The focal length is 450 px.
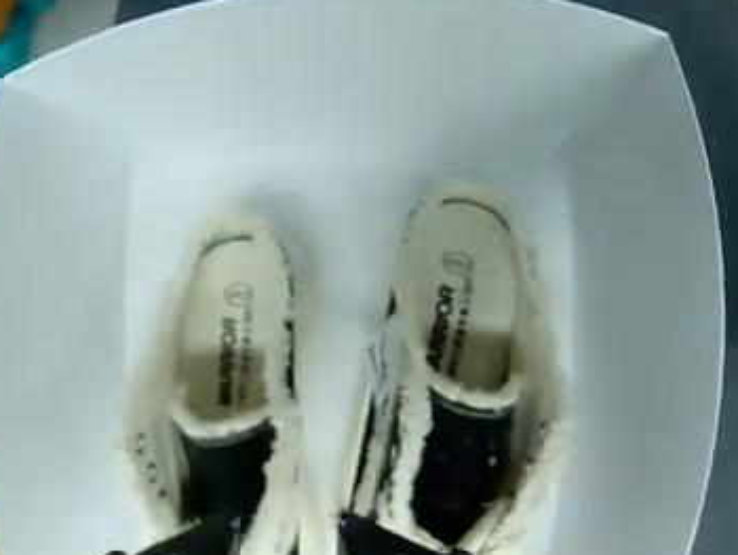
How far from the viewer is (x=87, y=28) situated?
1.152 m

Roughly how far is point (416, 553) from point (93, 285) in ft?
0.744

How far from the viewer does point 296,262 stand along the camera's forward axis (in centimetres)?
26.6

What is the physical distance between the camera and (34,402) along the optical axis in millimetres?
159

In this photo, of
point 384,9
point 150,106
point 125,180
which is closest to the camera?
point 384,9

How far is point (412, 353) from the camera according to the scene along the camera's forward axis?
17.9cm

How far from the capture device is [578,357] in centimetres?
25.7

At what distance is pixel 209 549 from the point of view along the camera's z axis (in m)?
0.078

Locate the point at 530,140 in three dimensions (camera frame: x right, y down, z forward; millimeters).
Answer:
(105, -90, 266)

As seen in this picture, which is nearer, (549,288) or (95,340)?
(95,340)

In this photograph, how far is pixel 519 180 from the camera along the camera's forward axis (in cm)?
27.2

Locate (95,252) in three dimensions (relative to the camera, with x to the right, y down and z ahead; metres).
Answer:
(-0.156, -0.021, 0.225)

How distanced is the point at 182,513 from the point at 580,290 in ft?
0.863

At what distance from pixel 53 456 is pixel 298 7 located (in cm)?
23.0

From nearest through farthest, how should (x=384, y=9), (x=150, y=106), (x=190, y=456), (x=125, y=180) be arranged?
(x=384, y=9), (x=190, y=456), (x=150, y=106), (x=125, y=180)

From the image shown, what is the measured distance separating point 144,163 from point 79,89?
0.103 metres

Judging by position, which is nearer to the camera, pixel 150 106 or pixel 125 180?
pixel 150 106

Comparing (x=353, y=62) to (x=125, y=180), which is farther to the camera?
(x=125, y=180)

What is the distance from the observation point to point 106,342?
9.13 inches

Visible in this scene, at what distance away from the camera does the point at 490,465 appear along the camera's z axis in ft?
0.617

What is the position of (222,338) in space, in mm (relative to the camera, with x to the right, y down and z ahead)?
(-80, 33, 235)

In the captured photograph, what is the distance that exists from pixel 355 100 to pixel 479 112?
70mm

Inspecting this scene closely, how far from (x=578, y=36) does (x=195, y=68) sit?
168 mm
